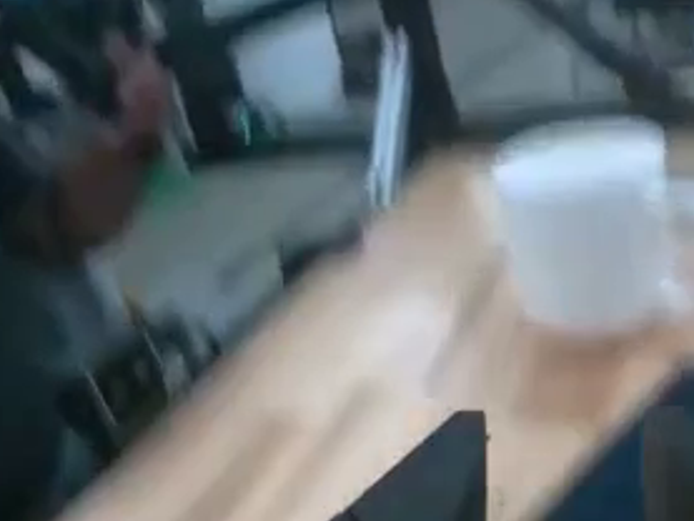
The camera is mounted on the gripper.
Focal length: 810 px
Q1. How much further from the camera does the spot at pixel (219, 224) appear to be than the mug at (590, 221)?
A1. 36.7 centimeters

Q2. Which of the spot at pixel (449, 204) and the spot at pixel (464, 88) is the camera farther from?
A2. the spot at pixel (464, 88)

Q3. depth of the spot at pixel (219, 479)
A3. 38.3 centimeters

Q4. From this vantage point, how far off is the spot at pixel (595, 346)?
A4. 39.6 centimeters

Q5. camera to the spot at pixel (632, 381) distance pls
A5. 36.0 centimeters

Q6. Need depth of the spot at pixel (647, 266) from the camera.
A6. 37.1 centimeters

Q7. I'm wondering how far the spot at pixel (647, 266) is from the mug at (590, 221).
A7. 4.2 centimeters

